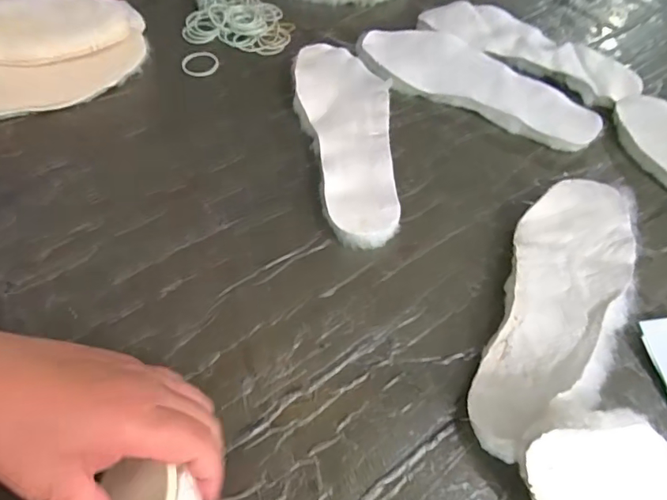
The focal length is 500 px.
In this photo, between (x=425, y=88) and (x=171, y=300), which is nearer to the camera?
(x=171, y=300)

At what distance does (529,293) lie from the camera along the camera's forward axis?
15.25 inches

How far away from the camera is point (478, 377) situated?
0.35 m

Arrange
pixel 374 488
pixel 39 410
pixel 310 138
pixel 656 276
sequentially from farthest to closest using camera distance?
pixel 310 138
pixel 656 276
pixel 374 488
pixel 39 410

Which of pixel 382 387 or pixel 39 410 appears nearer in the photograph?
pixel 39 410

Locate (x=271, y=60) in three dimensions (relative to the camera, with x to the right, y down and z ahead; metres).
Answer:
(-0.074, -0.224, 0.591)

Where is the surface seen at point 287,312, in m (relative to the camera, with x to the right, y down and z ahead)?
(-0.036, 0.049, 0.391)

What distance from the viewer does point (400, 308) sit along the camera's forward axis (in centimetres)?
39.5

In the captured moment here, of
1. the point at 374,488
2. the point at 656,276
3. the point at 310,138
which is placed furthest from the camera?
the point at 310,138

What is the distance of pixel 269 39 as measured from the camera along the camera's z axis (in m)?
0.61

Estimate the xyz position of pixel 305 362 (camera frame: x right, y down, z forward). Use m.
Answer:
(-0.021, 0.083, 0.365)

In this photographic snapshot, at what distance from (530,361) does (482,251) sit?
109 millimetres

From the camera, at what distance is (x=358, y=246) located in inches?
16.61

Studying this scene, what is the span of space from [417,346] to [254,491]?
15.2cm

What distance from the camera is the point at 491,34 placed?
60.3cm

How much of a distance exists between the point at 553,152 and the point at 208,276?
0.36 metres

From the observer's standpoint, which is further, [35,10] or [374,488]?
[35,10]

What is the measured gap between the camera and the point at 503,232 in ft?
1.46

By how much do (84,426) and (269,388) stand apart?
0.14 metres

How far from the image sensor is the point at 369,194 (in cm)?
44.4

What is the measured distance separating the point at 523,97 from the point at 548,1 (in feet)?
0.81

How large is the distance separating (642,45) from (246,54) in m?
0.48

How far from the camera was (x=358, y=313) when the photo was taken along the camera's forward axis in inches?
15.38
